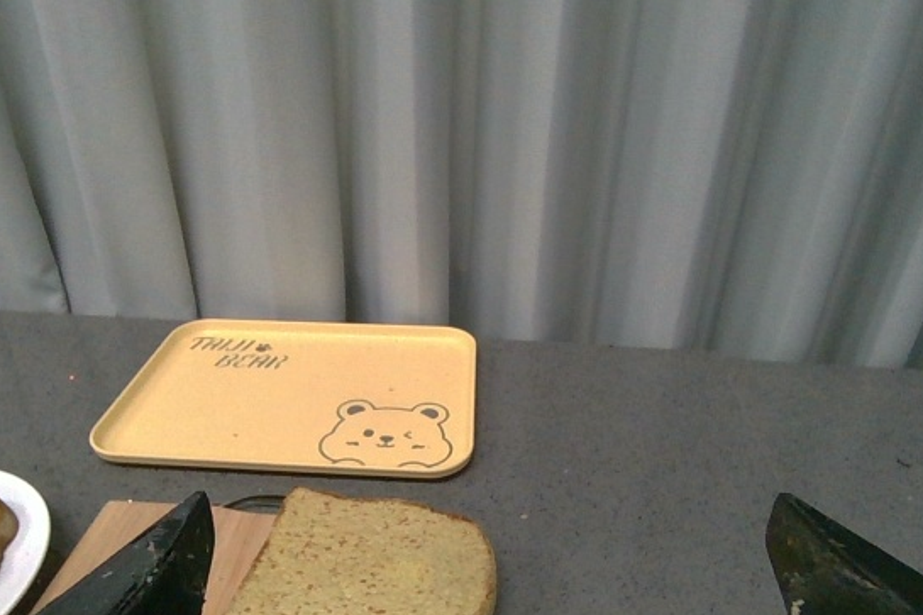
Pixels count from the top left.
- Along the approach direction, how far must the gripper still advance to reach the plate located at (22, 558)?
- 20.9 cm
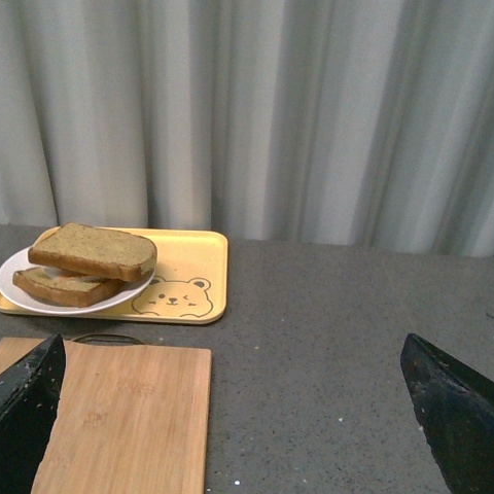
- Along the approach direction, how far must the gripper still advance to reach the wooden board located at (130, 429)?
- 16.2 cm
